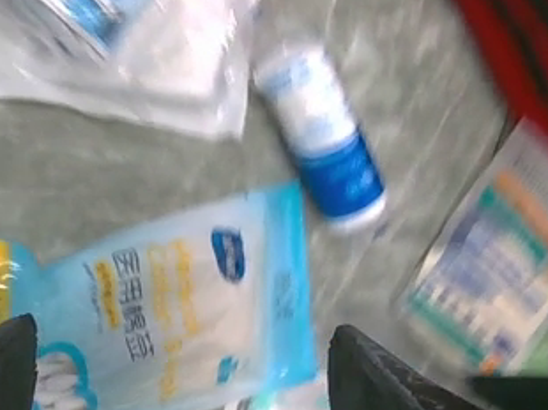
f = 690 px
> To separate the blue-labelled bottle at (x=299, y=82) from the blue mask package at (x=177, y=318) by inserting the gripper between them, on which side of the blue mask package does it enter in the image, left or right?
right
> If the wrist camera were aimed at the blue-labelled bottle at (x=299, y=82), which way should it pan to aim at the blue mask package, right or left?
left
